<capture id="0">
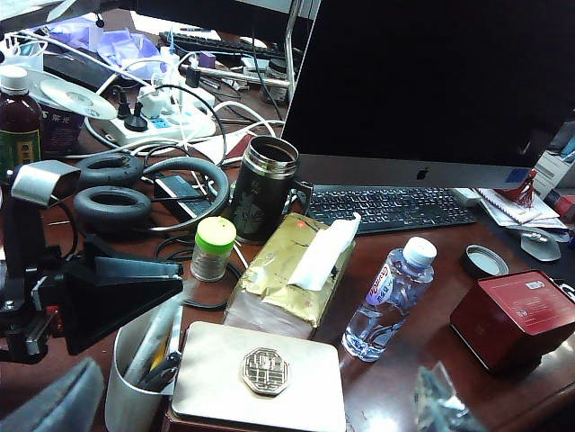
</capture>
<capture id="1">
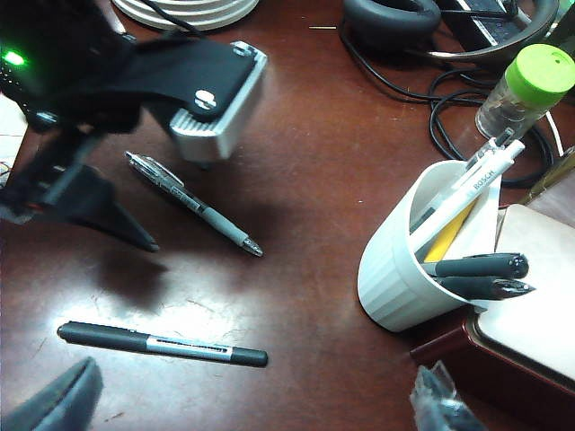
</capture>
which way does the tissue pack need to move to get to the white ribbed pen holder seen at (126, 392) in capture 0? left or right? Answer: left
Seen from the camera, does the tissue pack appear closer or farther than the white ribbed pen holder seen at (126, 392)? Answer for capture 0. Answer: farther
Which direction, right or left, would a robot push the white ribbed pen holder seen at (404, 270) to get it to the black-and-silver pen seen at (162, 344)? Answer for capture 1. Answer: left
